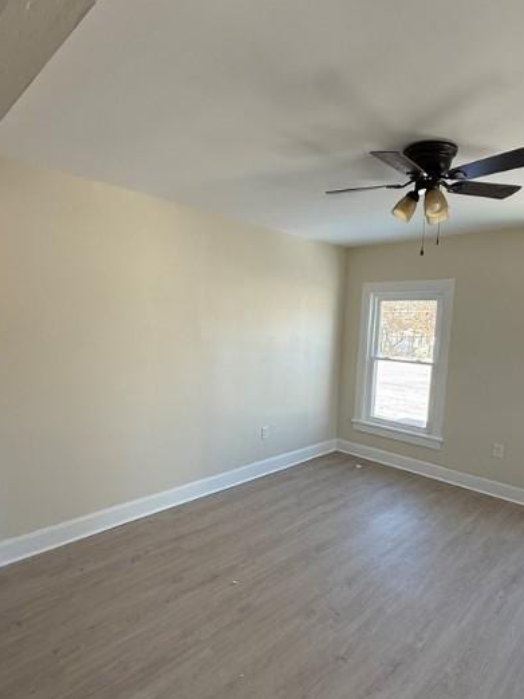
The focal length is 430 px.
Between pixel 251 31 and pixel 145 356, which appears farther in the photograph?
pixel 145 356

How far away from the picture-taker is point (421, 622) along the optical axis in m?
2.28

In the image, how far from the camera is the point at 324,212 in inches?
139

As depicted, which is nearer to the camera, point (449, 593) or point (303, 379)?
point (449, 593)

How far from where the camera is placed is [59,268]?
280 centimetres

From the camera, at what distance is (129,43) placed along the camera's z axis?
1481 millimetres

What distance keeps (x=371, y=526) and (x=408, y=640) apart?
1196 millimetres

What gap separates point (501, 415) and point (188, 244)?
3.22 m

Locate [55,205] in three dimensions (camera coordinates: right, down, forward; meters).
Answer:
(-1.30, -0.90, 2.77)

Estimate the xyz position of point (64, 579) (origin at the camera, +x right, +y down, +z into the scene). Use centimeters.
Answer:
(-118, 138, 255)

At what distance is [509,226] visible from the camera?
153 inches

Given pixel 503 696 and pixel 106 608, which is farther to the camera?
pixel 106 608

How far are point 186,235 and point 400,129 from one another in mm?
1935

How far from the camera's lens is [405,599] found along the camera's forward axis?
247 cm

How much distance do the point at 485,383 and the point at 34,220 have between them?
3.96m

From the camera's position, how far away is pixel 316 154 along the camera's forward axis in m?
2.36

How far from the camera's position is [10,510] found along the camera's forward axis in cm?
269

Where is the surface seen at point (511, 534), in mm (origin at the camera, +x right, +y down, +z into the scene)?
(1929, 1439, 3263)

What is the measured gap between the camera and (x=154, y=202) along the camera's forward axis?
327 centimetres

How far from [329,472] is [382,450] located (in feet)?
2.57

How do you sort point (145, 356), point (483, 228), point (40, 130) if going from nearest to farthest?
point (40, 130) < point (145, 356) < point (483, 228)

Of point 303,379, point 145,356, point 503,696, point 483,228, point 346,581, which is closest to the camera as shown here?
point 503,696

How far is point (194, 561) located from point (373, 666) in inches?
49.2
